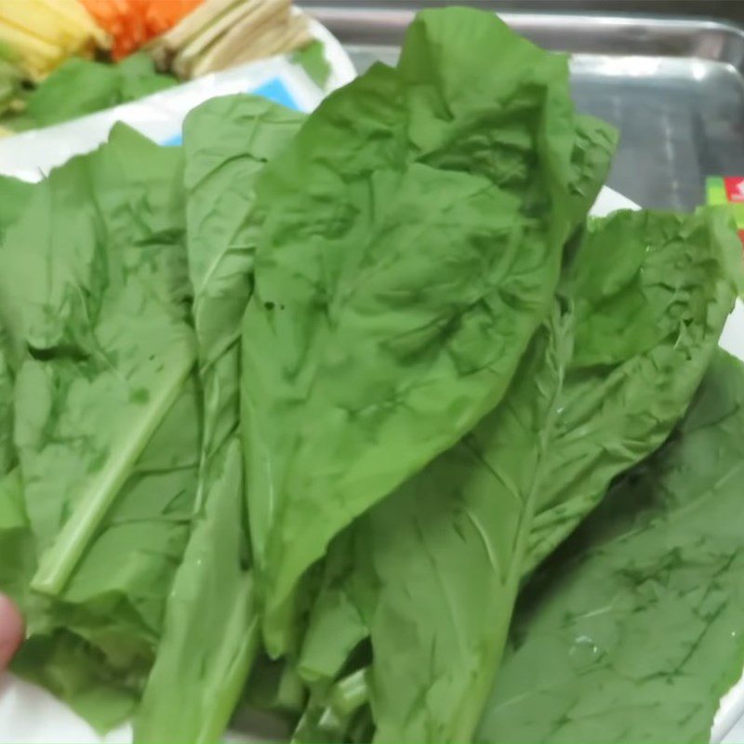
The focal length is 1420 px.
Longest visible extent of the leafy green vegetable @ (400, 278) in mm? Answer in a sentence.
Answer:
The overall length of the leafy green vegetable @ (400, 278) works out to 185 millimeters.
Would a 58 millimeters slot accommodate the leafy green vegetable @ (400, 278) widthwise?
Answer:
no
